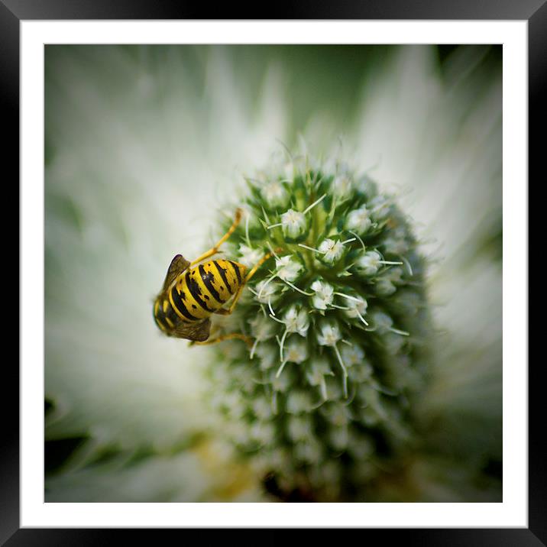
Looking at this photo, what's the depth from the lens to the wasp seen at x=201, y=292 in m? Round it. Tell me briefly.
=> The wasp seen at x=201, y=292 sits about 0.05m away.
